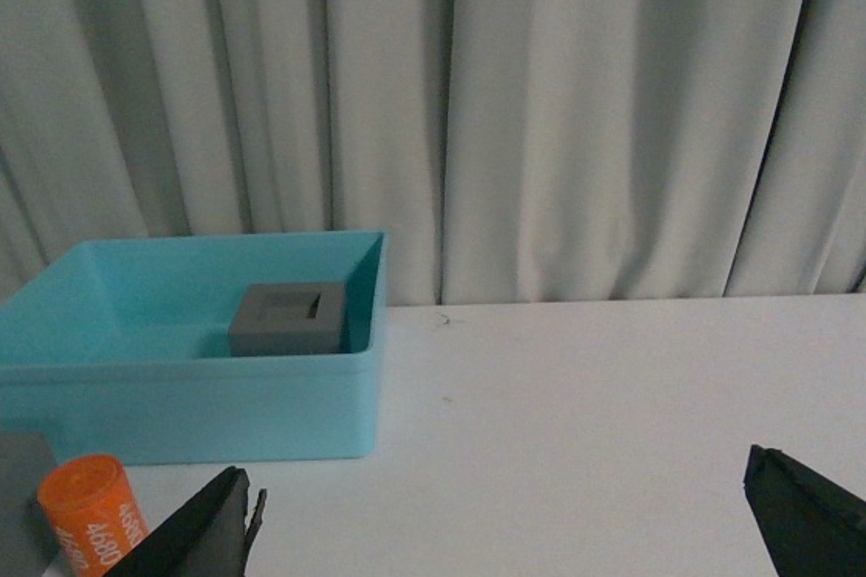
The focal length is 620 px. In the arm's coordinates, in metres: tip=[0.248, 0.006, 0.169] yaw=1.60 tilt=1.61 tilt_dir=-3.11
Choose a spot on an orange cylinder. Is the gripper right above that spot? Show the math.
Orange cylinder: at (90, 515)
Going straight down, the gripper lands: below the picture
Gap right in the picture ≈ -0.203 m
Gap up in the picture ≈ 0.180 m
Picture right, in the arm's axes = (cos(yaw), sin(yaw)) = (cos(1.60), sin(1.60)) = (-0.029, 1.000)
Picture up, in the arm's axes = (-sin(yaw), cos(yaw)) = (-1.000, -0.029)
Move = gap right × picture right + gap up × picture up = -0.203 × (-0.029, 1.000) + 0.180 × (-1.000, -0.029) = (-0.174, -0.208) m
Goal = tip + move = (0.248, 0.006) + (-0.174, -0.208) = (0.074, -0.202) m
Length of the move = √((-0.174)² + (-0.208)²) = 0.271 m
Lined up (within 0.02 m)? 0.271 ≥ 0.02, so no
